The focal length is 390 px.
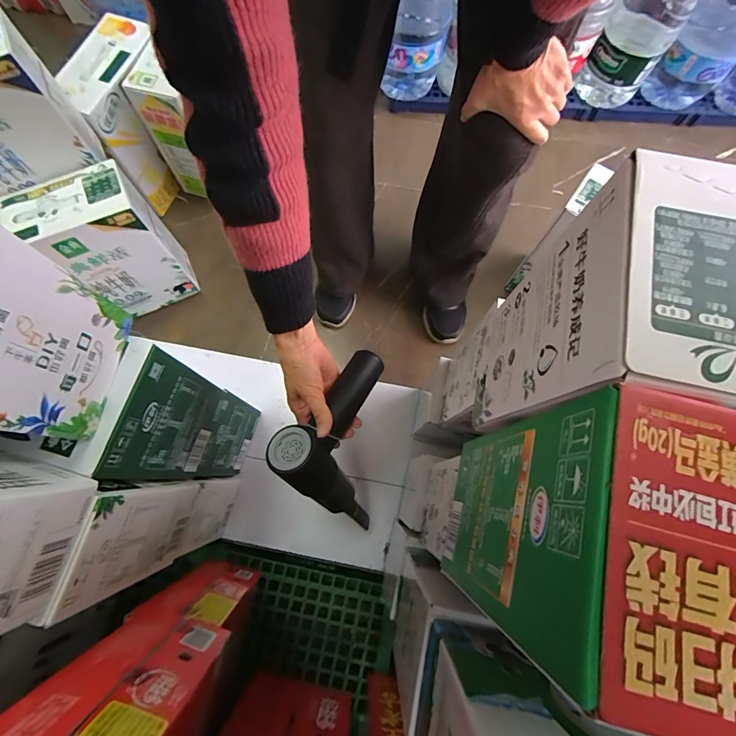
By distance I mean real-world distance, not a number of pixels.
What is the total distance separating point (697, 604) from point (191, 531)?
0.576m

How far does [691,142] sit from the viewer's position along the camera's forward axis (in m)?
1.052

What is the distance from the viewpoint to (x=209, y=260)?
3.180 feet

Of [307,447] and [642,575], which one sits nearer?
[642,575]

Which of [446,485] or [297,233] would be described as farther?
[446,485]

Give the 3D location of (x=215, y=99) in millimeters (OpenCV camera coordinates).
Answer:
(-105, -185, 261)

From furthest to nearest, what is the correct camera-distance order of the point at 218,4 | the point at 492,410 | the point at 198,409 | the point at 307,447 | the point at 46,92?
1. the point at 46,92
2. the point at 198,409
3. the point at 307,447
4. the point at 492,410
5. the point at 218,4

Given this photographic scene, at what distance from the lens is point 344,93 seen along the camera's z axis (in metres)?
0.477

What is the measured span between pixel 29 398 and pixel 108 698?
0.216 metres

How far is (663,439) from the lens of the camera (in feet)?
0.459

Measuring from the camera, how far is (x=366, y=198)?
739 millimetres

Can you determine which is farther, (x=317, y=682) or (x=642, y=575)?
(x=317, y=682)

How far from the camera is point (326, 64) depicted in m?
0.450

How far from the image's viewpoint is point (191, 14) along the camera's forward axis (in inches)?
8.33

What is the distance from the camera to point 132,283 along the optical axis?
812mm

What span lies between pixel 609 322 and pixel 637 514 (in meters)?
0.075

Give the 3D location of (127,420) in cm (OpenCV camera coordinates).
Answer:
(-22.4, 4.8, 35.8)

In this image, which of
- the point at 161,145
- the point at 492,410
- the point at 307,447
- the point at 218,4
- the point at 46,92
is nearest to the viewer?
the point at 218,4

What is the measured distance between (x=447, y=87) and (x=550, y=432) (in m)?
1.147

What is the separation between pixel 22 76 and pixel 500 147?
67.8 centimetres

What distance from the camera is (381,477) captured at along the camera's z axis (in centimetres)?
72.4

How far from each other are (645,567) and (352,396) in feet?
1.214

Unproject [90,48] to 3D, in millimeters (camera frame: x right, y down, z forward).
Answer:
(-545, -628, 741)
